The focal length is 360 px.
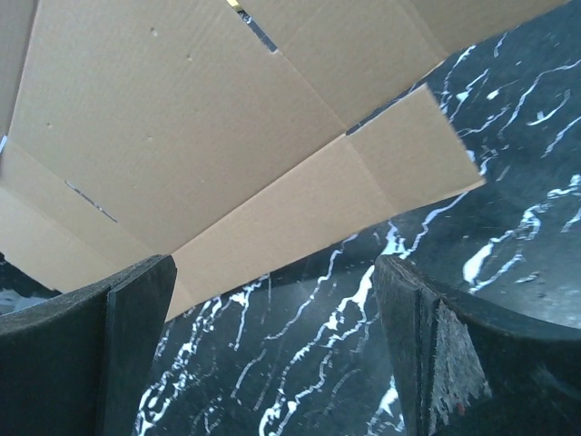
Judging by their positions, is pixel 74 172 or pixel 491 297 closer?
pixel 491 297

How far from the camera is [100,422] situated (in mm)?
94

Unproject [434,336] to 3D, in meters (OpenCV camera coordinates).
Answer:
(0.036, 0.029, 0.089)

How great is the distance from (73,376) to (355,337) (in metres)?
0.202

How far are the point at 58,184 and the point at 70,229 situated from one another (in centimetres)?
6.7

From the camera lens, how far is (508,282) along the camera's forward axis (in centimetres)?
20.4

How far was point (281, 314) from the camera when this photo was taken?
304 millimetres

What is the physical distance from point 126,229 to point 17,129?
0.116m

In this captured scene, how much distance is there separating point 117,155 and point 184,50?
11.4 centimetres

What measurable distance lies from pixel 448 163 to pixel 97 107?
0.228 m

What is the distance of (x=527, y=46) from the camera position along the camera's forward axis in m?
0.244

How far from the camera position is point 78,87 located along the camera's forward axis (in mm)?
238

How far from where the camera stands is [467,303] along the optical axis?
0.290 feet

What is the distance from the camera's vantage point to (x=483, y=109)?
250 mm

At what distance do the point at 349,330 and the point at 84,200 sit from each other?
25.8 cm

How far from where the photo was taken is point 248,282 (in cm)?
34.4

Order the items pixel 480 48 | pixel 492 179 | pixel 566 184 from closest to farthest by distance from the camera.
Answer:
pixel 566 184 < pixel 492 179 < pixel 480 48

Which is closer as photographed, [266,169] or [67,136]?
[266,169]

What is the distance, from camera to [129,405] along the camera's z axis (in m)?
0.107

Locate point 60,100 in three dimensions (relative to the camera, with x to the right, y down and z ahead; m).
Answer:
(-0.164, -0.086, 0.250)

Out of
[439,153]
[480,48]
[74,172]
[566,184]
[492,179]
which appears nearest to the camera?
[439,153]

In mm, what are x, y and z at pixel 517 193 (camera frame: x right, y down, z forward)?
(139, -17, 217)
